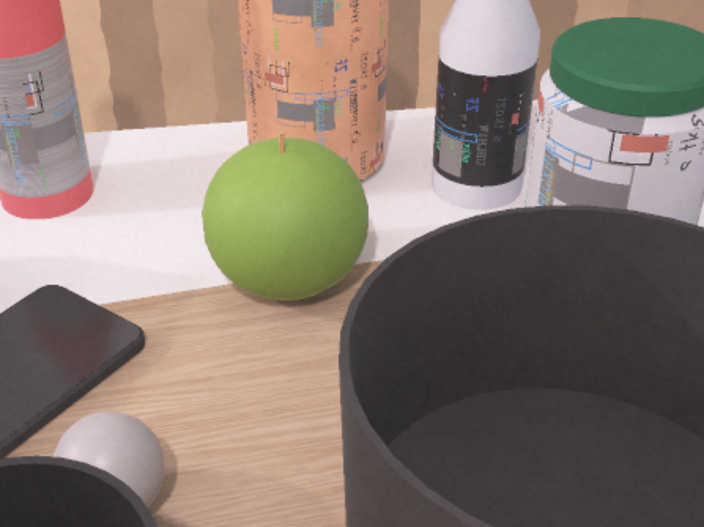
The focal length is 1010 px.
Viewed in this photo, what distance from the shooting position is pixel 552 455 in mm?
411

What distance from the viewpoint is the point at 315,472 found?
0.407m

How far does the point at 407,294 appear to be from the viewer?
380 mm

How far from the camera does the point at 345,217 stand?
1.510 ft

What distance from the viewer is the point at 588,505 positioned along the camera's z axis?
1.280 ft

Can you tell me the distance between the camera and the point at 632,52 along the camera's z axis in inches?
18.08

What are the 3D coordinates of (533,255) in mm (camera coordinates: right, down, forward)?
(71, -3, 401)

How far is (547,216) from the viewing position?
0.391 meters

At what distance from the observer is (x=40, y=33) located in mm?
498

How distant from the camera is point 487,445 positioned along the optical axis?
414 millimetres

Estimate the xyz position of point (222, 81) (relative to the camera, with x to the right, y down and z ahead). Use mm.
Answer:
(-108, -153, 837)
